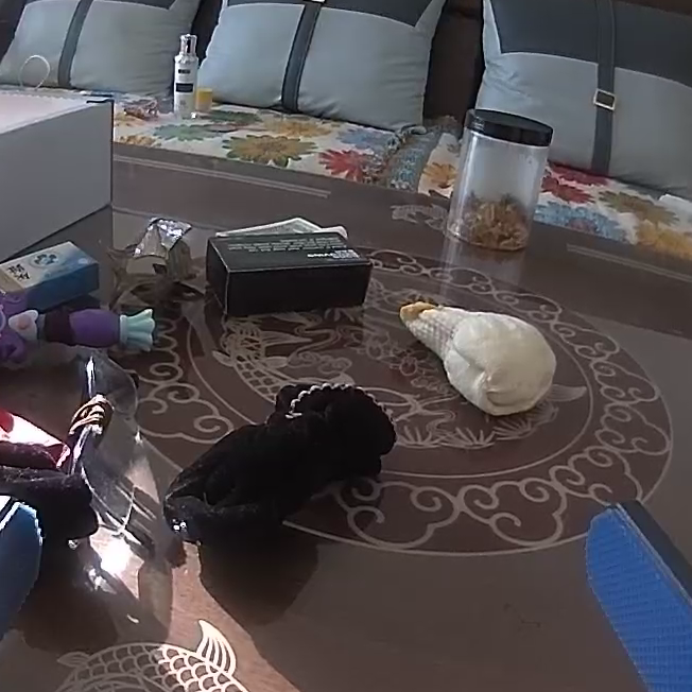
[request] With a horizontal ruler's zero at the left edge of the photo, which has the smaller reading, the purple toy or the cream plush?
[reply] the purple toy
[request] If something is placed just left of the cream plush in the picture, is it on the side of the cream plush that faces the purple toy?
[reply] yes
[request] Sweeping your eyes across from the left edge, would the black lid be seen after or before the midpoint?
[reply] after
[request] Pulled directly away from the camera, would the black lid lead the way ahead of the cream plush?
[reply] yes
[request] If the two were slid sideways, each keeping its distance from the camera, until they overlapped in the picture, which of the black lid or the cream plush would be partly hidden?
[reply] the black lid
